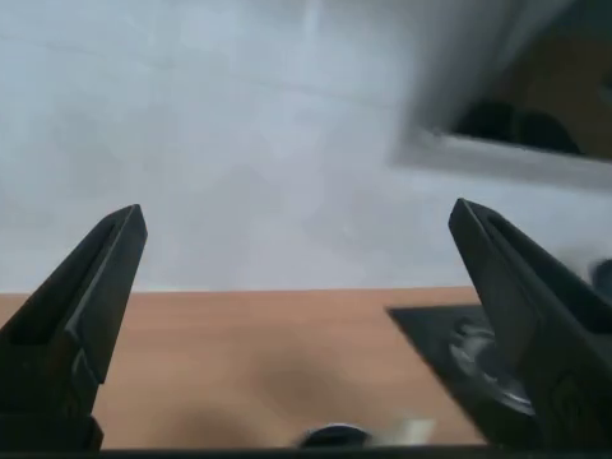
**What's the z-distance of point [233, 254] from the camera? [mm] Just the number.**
834

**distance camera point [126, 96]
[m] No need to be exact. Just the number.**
0.59

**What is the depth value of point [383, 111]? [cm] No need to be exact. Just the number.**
78

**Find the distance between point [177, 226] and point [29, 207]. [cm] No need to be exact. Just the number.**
24

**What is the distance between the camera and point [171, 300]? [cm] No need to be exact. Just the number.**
76

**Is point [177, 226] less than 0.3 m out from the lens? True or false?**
false

